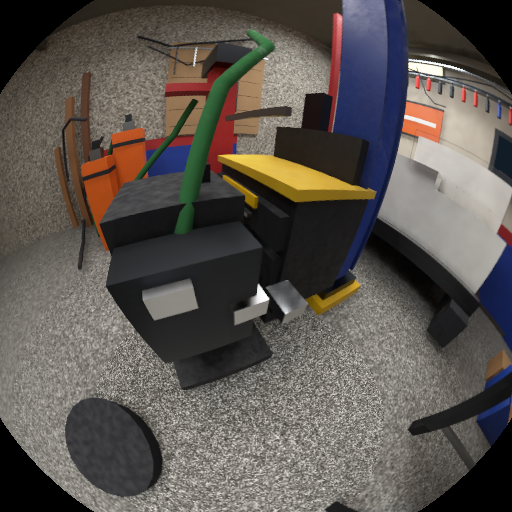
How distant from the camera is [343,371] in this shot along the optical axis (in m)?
0.99

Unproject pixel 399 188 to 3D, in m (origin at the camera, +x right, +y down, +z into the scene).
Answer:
(1.441, -0.678, 1.347)

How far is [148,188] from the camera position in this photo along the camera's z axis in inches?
22.20

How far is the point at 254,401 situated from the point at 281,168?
1.37 m

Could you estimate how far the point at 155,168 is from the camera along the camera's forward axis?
2.55 m

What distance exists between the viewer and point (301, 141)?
1107mm

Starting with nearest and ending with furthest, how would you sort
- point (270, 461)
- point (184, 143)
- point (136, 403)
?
point (270, 461) < point (136, 403) < point (184, 143)

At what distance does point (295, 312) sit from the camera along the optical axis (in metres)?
0.74

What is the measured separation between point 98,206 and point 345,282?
263.3 centimetres

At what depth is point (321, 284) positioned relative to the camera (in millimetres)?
1266

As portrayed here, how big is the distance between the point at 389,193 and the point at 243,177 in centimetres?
153.2

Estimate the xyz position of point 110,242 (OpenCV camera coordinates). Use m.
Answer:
(-0.405, -0.038, 0.394)

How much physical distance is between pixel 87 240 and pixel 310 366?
123.76 inches

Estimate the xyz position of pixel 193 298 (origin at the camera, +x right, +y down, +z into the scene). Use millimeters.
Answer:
(-147, 100, 406)

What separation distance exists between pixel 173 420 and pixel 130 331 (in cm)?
72.7

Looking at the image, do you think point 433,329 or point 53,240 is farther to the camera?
point 53,240

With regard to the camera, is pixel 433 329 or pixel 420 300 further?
pixel 420 300

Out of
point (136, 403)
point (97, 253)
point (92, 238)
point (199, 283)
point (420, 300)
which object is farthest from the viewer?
point (92, 238)

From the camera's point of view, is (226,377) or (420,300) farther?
(420,300)

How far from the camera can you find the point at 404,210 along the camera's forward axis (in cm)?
136.6

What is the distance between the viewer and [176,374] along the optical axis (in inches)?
35.63

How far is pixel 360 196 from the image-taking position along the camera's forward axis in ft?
2.77

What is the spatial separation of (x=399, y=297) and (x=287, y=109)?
2062mm
